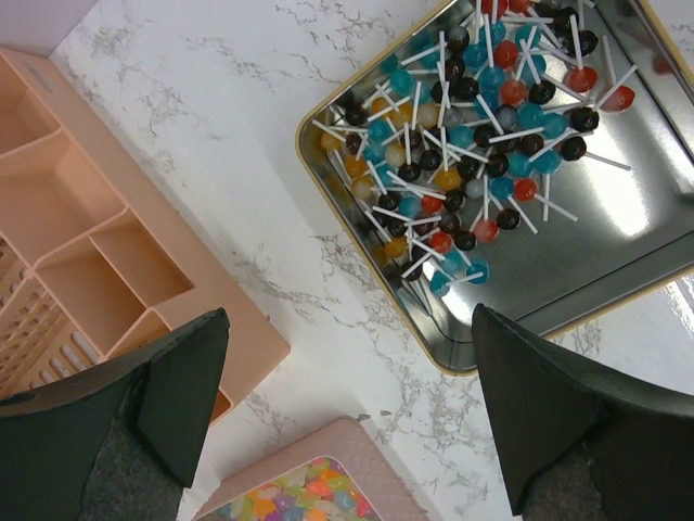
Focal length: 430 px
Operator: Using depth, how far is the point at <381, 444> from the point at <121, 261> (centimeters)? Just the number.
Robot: 24.7
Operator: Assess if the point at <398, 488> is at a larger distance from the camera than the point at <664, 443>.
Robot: yes
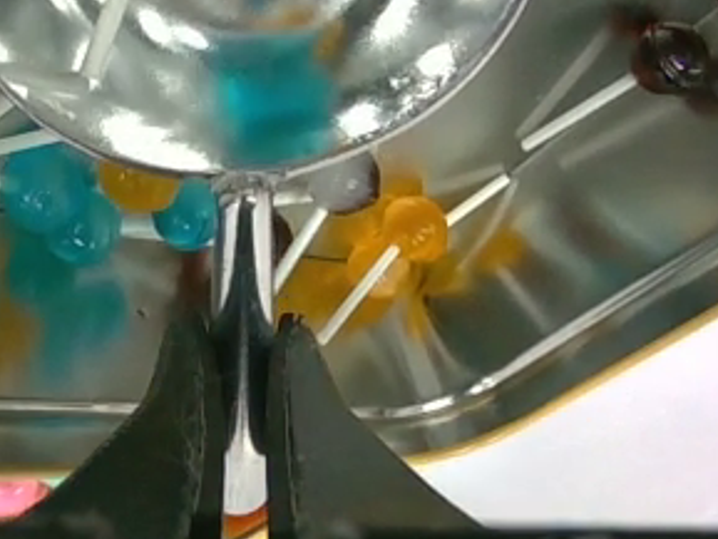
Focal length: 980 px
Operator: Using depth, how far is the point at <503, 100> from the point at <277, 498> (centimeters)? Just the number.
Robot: 13.1
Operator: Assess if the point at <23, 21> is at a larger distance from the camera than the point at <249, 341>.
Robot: no
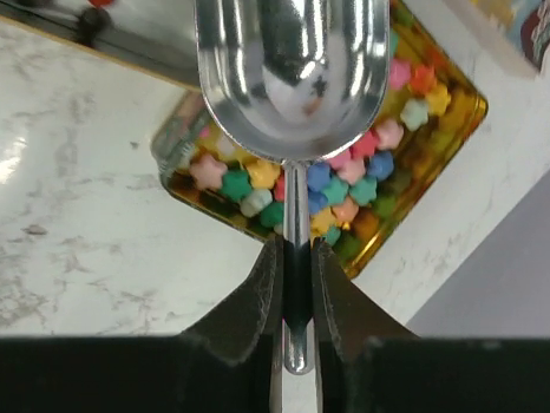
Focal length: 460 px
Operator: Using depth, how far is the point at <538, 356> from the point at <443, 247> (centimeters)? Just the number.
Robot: 45.0
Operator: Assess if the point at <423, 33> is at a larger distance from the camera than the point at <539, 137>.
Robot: no
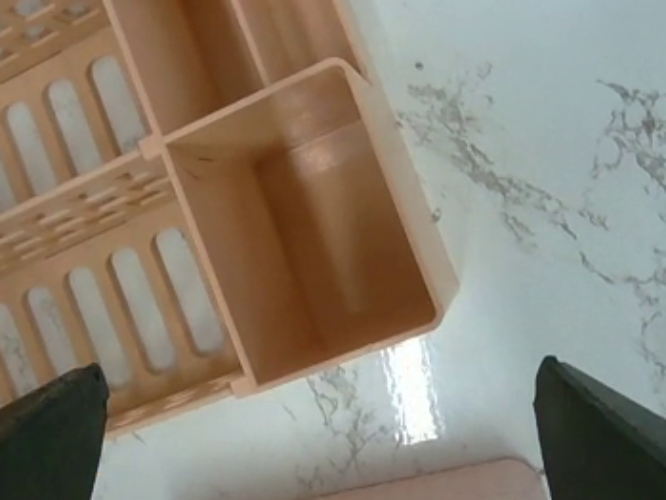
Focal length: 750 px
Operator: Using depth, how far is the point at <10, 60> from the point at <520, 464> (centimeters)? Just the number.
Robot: 27.2
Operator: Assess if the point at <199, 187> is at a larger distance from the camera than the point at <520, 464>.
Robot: no
